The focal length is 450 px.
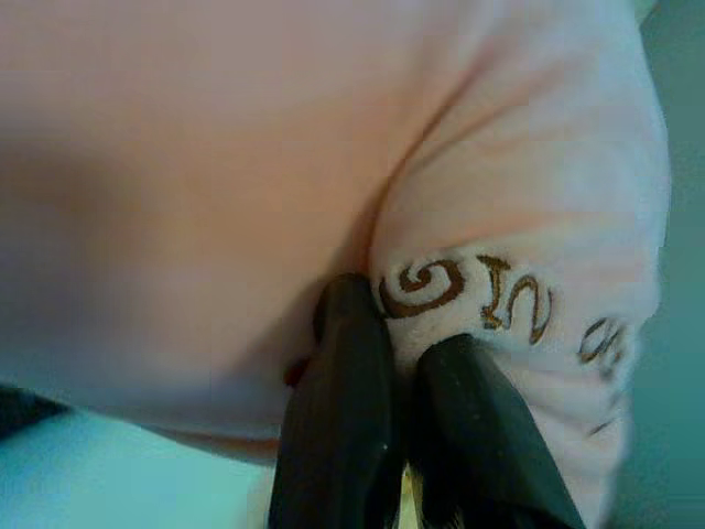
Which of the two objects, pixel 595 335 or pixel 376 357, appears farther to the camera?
pixel 595 335

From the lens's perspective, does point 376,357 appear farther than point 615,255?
No

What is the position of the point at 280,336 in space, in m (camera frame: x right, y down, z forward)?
(-0.015, 0.015, 0.095)

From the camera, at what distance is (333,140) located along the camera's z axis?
0.322 feet

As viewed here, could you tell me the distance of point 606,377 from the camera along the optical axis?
101 mm

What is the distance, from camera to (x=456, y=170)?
93 millimetres

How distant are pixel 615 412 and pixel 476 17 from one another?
0.106 meters

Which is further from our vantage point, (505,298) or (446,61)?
(446,61)

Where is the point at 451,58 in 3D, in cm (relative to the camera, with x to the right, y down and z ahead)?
(2.3, -4.7, 10.3)

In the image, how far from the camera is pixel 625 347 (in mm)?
110

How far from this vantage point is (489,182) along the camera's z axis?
0.300ft

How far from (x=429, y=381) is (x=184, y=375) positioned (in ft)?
0.175

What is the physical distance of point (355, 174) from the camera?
99 millimetres

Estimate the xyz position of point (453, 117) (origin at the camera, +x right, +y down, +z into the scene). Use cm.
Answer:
(2.3, -3.2, 9.9)

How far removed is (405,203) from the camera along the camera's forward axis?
0.300 feet

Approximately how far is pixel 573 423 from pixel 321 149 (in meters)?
0.080

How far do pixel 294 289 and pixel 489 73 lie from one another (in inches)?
2.59

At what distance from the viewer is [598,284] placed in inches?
3.57

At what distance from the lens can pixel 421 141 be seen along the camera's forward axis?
98 mm

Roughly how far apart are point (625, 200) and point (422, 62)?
0.056 metres
